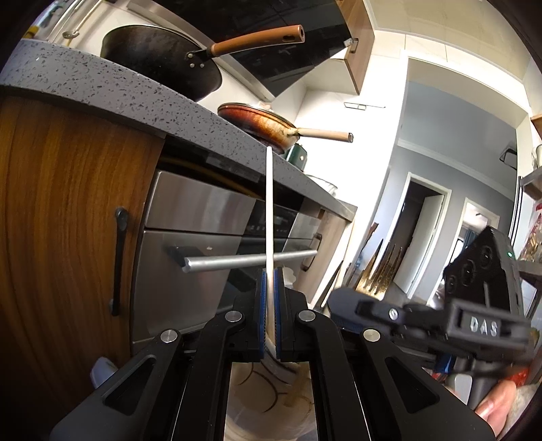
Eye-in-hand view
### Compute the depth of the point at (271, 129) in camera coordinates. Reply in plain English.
The depth of the point at (271, 129) is 61.0 cm.

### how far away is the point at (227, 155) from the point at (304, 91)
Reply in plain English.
In the real scene, the point at (304, 91) and the point at (227, 155) are separated by 134.5 cm, point to point.

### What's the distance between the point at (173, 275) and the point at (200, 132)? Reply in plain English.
The point at (200, 132) lies at a distance from the point at (173, 275) of about 21.5 cm.

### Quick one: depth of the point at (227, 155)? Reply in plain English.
Relative to the camera, the point at (227, 155) sits at a depth of 25.7 cm.

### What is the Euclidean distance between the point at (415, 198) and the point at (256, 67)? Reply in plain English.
The distance of the point at (415, 198) from the point at (256, 67) is about 424.1 cm.

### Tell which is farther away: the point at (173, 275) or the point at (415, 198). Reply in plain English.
Comparing how far the point at (173, 275) and the point at (415, 198) are from the camera, the farther is the point at (415, 198).

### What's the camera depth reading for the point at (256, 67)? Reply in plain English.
The point at (256, 67) lies at roughly 76.8 cm from the camera.

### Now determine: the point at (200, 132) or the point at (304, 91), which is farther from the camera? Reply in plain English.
Looking at the point at (200, 132) and the point at (304, 91), the one further back is the point at (304, 91).

